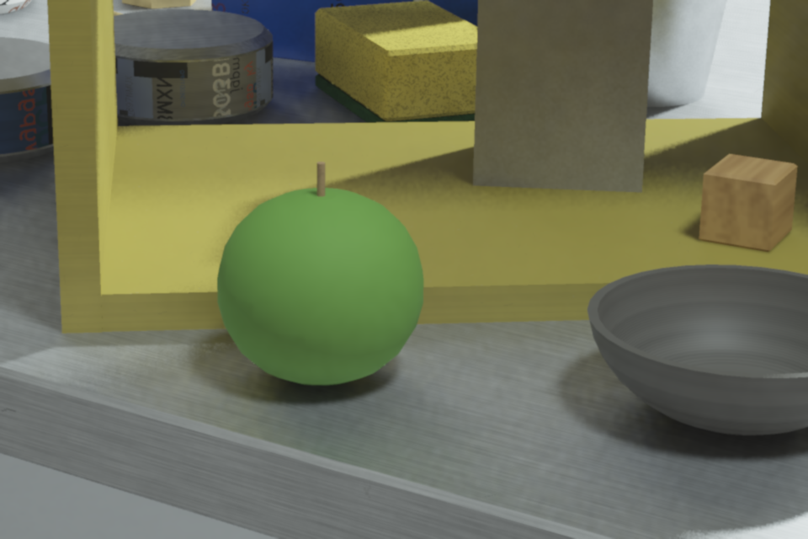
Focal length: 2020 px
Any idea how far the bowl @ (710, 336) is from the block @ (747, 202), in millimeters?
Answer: 80 millimetres
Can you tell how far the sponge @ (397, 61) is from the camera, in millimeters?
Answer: 858 millimetres
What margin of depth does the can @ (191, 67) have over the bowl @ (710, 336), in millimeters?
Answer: 235 millimetres
